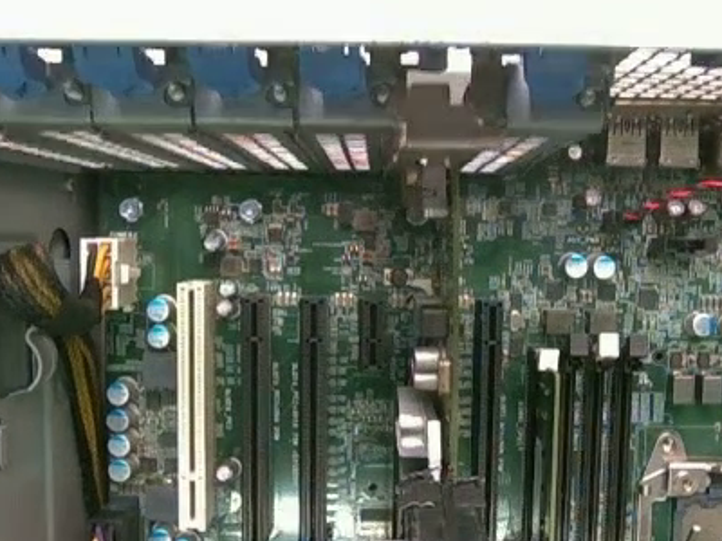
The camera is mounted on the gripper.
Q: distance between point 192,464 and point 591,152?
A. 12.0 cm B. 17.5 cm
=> B.
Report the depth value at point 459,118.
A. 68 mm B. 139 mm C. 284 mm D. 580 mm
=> B.
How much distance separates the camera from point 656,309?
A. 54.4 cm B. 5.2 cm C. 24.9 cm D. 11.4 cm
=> C.
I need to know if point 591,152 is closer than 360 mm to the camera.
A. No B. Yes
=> B.
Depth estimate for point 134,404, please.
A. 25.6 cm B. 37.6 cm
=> A.
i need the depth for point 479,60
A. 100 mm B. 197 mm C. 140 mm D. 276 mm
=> C.
